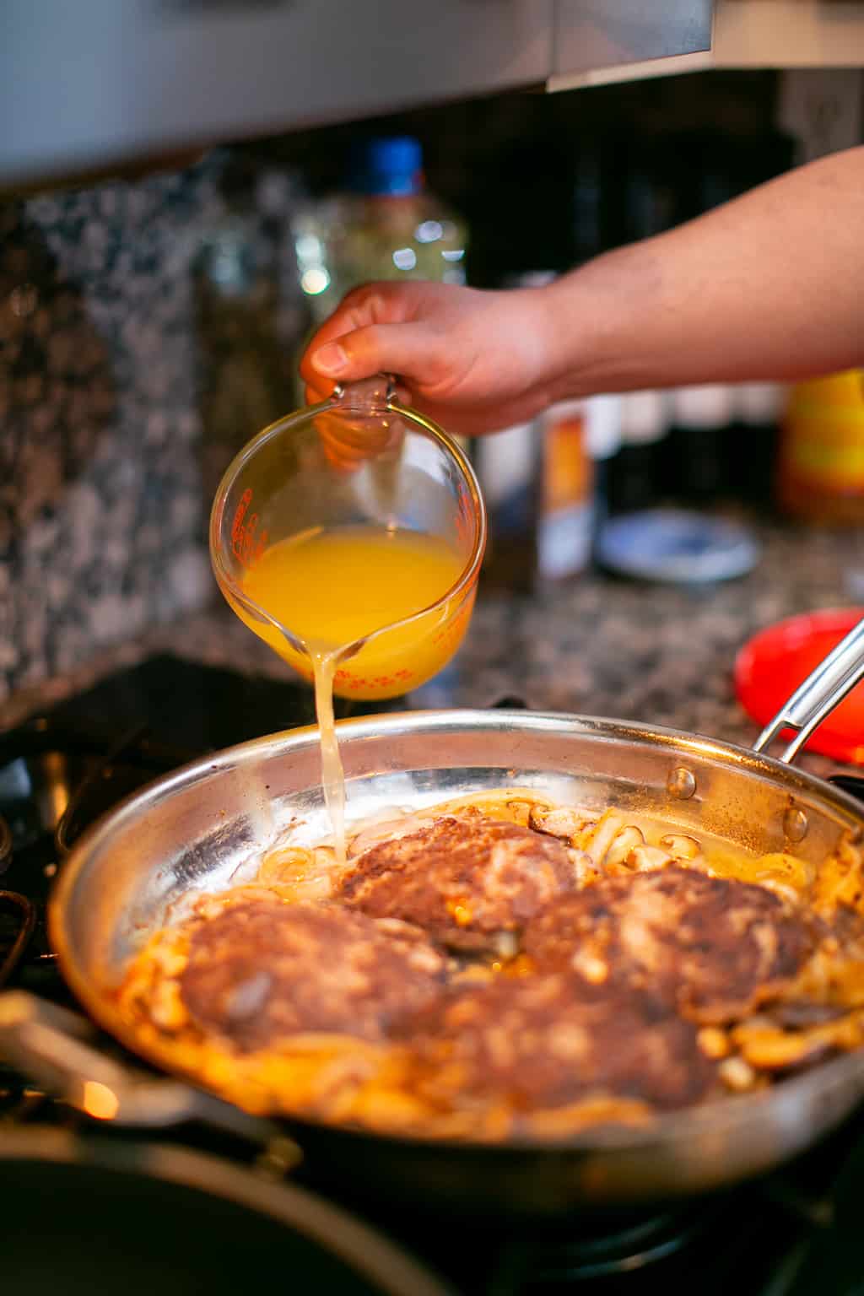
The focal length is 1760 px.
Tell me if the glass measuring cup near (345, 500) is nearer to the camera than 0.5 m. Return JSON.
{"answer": false}
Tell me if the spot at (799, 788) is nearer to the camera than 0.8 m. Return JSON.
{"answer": true}
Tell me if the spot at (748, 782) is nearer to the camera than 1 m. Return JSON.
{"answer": true}
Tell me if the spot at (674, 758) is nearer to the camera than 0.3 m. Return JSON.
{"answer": false}
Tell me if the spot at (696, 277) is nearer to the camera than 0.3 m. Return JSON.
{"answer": false}
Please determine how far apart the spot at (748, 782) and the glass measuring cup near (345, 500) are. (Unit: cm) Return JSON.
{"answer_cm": 18.5}
